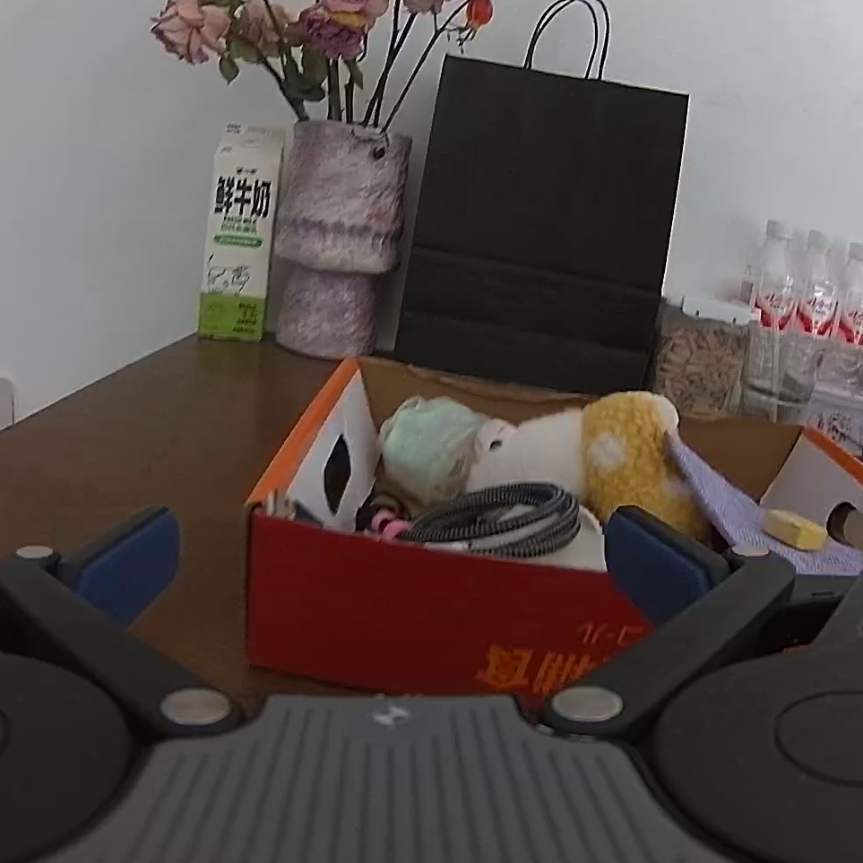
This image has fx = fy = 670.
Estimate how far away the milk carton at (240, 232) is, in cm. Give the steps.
Actual size ~ 7.1 cm
Opposite edges: (207, 229), (272, 236)
Size in the image = sqrt((272 - 207)**2 + (236 - 229)**2) = 65 px
Depth = focal length * actual size / size in the image = 670 * 7.1 / 65 = 73.2 cm
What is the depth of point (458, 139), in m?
0.63
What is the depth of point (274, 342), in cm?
72.7
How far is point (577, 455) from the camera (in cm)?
33.4
